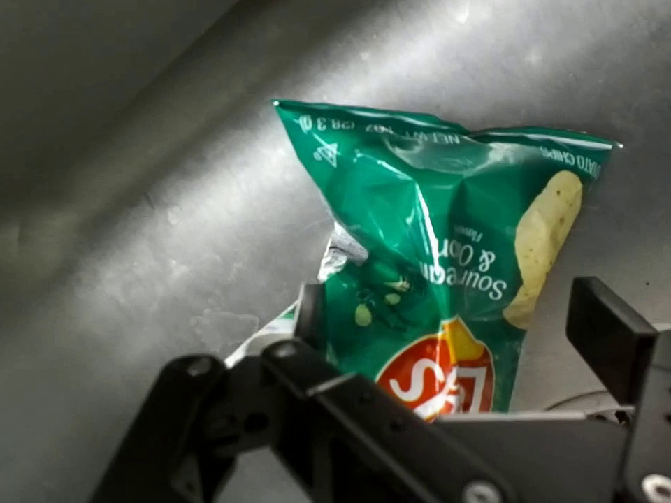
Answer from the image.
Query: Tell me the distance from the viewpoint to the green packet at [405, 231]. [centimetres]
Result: 16.3
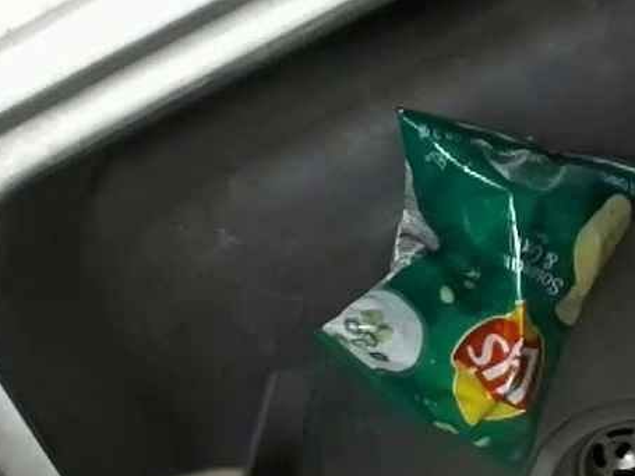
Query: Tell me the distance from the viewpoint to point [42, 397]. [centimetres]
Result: 39.8
